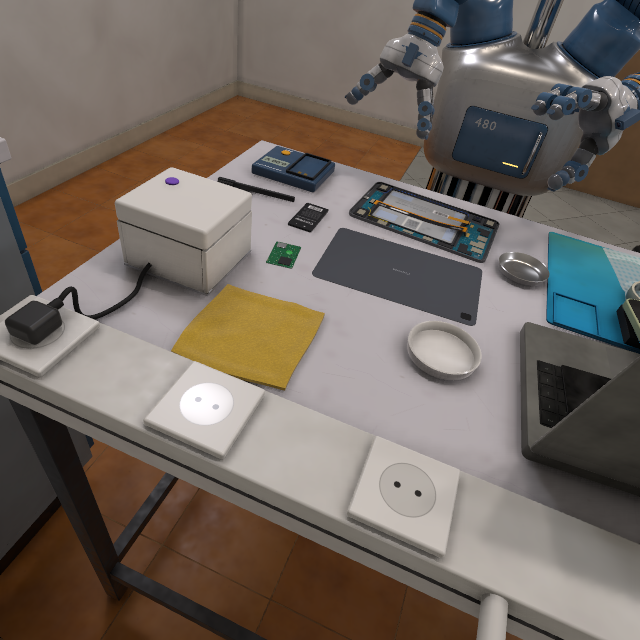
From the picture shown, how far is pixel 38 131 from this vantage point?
201.2cm

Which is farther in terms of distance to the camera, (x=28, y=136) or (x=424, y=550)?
(x=28, y=136)

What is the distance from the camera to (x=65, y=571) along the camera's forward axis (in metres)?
1.031

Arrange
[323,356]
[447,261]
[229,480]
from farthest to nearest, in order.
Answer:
[447,261]
[323,356]
[229,480]

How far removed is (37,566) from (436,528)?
1.031 metres

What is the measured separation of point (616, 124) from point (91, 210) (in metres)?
2.017

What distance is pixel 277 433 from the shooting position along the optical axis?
44.4cm

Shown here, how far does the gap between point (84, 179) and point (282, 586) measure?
6.689 feet

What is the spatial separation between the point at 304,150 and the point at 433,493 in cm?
271.7

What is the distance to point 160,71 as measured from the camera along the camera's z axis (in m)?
2.589

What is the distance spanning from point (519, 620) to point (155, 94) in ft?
9.510

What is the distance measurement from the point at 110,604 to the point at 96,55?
2232mm

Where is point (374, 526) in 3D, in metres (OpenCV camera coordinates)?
(0.045, 0.170, 0.386)

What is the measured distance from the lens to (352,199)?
864 millimetres

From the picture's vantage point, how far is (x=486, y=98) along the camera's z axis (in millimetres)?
1046

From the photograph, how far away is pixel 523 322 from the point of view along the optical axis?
66.3 centimetres

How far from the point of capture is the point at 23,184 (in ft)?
6.617

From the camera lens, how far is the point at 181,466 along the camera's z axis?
0.436 meters

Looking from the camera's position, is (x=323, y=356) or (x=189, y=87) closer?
(x=323, y=356)

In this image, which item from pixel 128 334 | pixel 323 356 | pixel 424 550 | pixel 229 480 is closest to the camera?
pixel 424 550

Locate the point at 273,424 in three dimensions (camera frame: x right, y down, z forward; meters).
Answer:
(-0.045, 0.100, 0.451)

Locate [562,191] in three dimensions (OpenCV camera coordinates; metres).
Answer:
(1.503, -0.797, 2.913)

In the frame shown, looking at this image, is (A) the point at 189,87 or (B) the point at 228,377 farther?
(A) the point at 189,87
